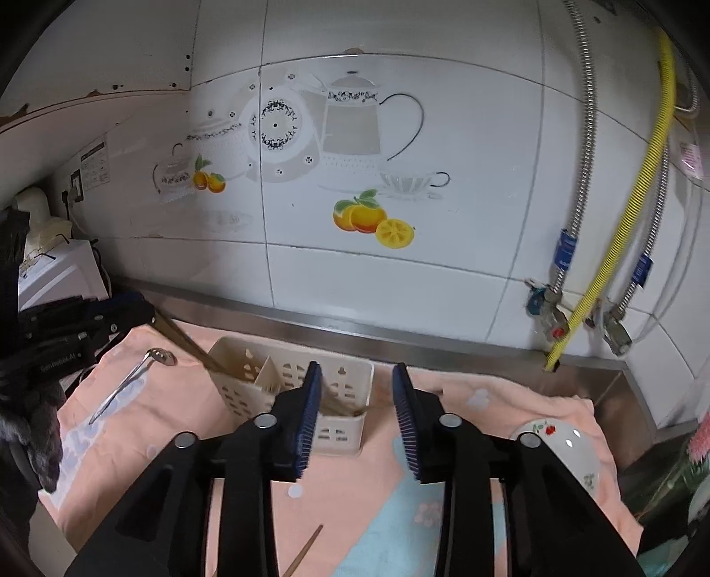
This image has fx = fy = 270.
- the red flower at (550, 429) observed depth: 32.3 centimeters
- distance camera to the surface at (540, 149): 21.6 centimeters
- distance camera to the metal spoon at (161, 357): 42.2 centimeters
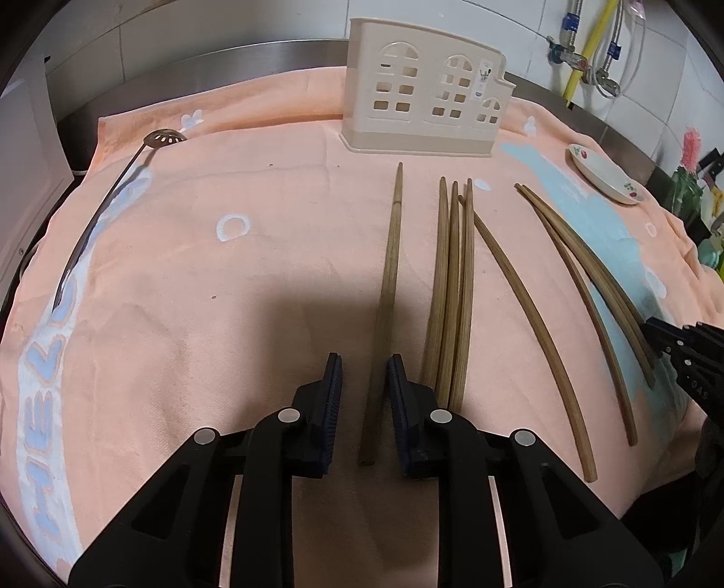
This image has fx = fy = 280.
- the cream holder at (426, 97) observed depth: 22.1 centimeters
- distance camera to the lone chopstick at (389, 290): 15.7 centimeters
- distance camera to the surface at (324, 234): 17.8 centimeters
